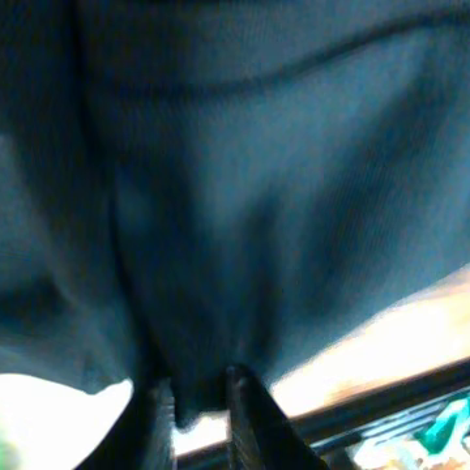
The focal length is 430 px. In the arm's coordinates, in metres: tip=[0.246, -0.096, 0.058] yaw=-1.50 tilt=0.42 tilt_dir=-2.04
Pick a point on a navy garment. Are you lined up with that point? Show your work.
Navy garment: pixel (167, 180)
Spot straight below the gripper: (132, 228)
Error right in the picture ≈ 0.013 m
Error up in the picture ≈ 0.014 m
Picture right, in the arm's axes = (cos(yaw), sin(yaw)) = (cos(-1.50), sin(-1.50)) = (0.071, -0.997)
Picture up, in the arm's axes = (-sin(yaw), cos(yaw)) = (0.997, 0.071)
Move = error right · picture right + error up · picture up = 0.013 · (0.071, -0.997) + 0.014 · (0.997, 0.071) = (0.015, -0.012) m
Target = tip + move = (0.246, -0.096) + (0.015, -0.012) = (0.261, -0.108) m
Length of the move = √(0.015² + (-0.012)²) = 0.019 m
Lined up (within 0.02 m)? 0.019 < 0.02, so yes
